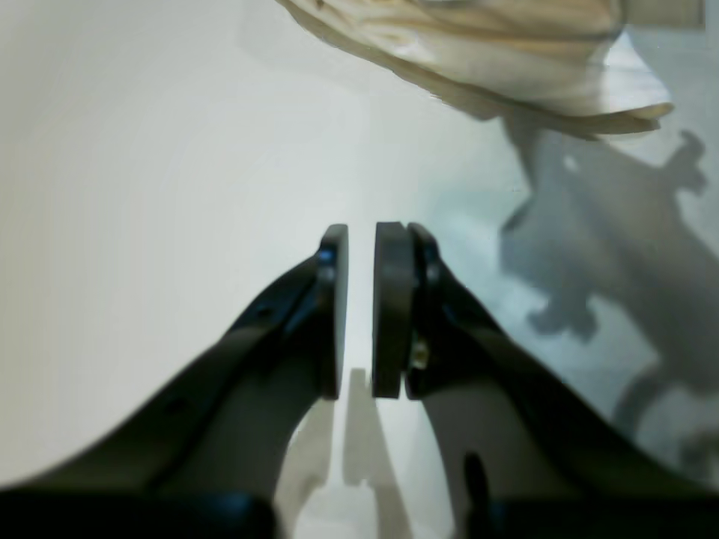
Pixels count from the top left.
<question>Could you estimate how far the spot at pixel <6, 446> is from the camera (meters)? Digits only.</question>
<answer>0.163</answer>
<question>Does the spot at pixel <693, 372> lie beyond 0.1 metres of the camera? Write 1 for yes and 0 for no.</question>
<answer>1</answer>
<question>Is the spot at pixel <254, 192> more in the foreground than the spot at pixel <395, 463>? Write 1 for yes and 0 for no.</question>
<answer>0</answer>
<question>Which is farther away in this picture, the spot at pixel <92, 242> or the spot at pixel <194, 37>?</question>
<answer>spot at pixel <194, 37></answer>
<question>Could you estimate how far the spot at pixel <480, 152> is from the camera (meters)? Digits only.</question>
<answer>0.216</answer>
